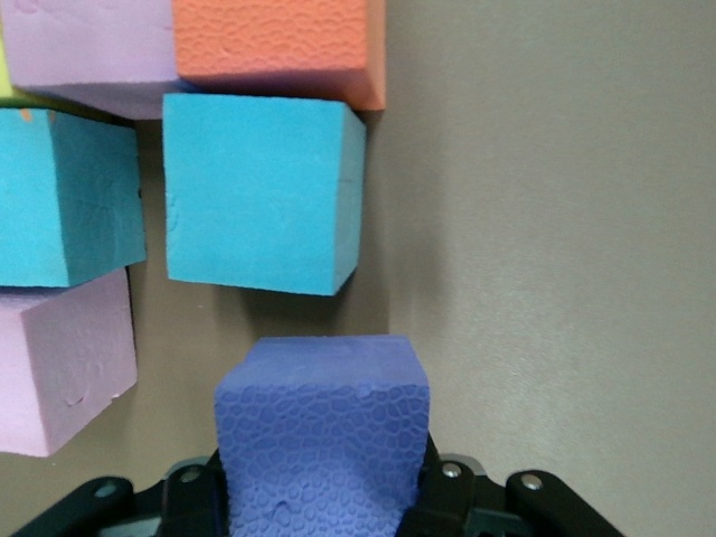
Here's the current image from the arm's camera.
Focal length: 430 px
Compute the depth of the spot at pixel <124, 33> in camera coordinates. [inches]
5.2 inches.
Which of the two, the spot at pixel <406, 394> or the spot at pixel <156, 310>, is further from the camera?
The spot at pixel <156, 310>.
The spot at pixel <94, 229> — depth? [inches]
6.6 inches.
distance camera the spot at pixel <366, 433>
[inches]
4.6 inches.
